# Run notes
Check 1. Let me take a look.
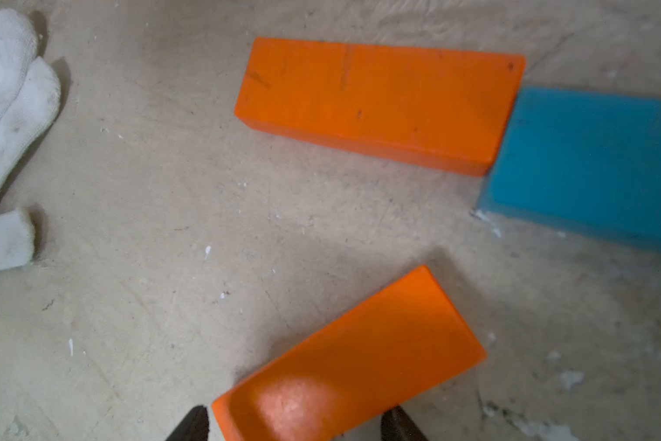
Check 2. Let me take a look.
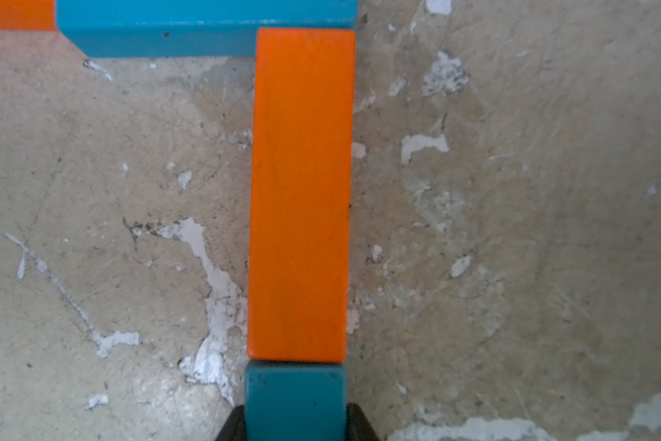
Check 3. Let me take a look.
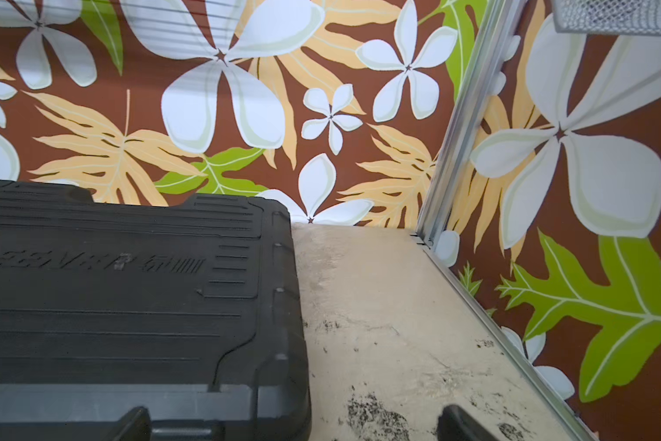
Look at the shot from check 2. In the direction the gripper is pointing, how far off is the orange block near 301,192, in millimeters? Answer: ~20 mm
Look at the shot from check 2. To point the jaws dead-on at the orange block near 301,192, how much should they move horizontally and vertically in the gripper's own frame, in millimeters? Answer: right 2 mm / up 65 mm
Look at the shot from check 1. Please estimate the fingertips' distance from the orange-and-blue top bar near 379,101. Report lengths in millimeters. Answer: ~99 mm
